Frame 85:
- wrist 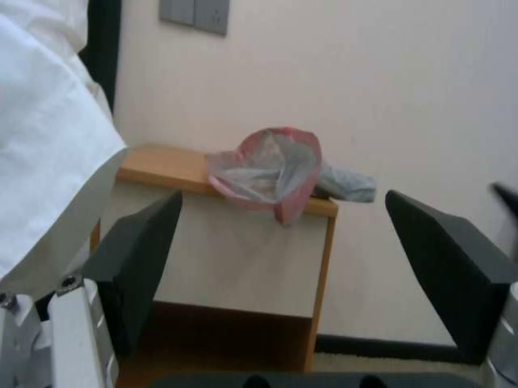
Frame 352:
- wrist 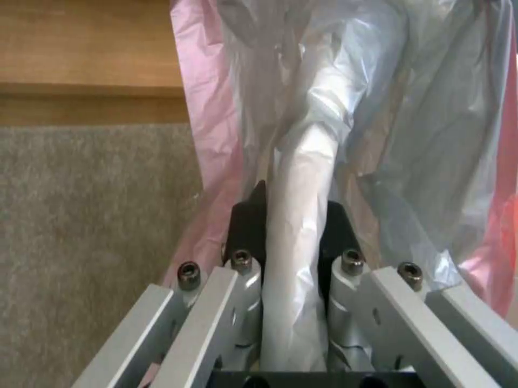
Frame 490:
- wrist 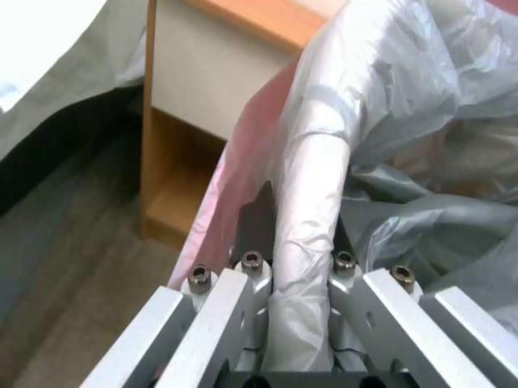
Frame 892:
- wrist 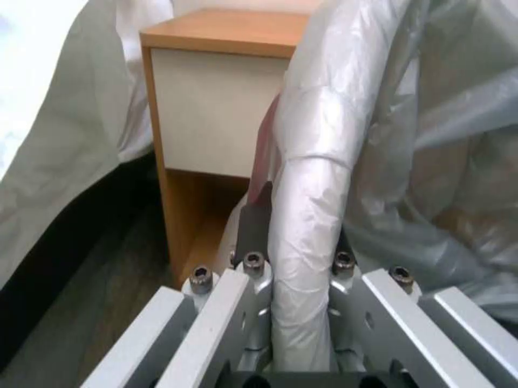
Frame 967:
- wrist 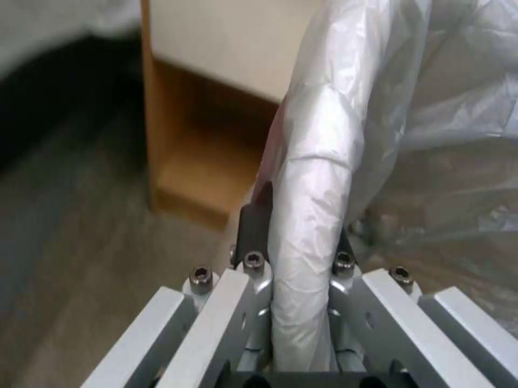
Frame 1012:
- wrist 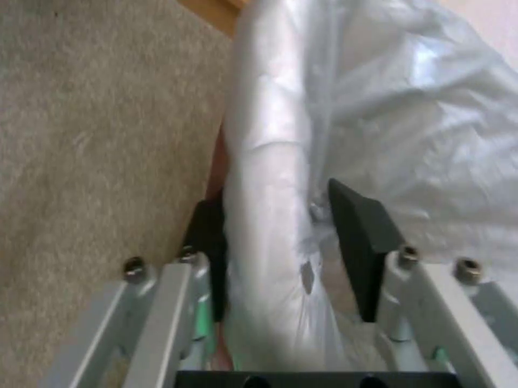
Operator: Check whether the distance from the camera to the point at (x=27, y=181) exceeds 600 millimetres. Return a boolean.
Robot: False
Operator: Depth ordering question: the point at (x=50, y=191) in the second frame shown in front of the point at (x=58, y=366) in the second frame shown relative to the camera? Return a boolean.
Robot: False
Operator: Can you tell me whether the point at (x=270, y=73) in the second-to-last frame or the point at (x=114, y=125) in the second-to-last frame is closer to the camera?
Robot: point at (x=270, y=73) in the second-to-last frame
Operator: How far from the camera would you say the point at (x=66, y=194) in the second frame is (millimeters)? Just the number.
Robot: 283
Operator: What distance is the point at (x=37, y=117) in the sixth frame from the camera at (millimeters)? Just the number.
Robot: 300
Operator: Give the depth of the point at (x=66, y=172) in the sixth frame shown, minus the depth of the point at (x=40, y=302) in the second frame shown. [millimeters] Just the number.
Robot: 47
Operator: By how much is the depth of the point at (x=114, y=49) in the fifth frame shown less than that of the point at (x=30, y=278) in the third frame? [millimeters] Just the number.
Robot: 68
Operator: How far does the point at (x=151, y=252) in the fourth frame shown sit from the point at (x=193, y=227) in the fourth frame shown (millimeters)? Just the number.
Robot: 161
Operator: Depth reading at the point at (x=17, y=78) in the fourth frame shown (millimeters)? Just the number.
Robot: 127
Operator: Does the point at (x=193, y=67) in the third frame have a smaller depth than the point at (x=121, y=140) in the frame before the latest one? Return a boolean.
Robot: True
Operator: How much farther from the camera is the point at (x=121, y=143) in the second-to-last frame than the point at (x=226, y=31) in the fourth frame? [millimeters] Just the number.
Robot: 265
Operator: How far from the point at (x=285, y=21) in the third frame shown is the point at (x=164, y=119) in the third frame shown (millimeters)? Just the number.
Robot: 277
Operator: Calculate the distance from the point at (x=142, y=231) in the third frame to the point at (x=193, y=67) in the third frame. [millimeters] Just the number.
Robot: 328
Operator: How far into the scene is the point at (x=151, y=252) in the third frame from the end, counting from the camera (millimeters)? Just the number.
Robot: 683
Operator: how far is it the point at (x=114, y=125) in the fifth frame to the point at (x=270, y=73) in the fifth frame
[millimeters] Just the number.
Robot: 497
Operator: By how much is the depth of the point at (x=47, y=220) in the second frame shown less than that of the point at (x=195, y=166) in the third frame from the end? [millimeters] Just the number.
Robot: 165
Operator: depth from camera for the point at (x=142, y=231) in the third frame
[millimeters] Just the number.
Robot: 609
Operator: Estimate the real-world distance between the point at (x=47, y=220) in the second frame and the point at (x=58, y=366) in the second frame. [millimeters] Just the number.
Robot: 110
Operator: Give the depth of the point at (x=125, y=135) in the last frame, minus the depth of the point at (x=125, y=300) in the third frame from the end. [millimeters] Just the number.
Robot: -264
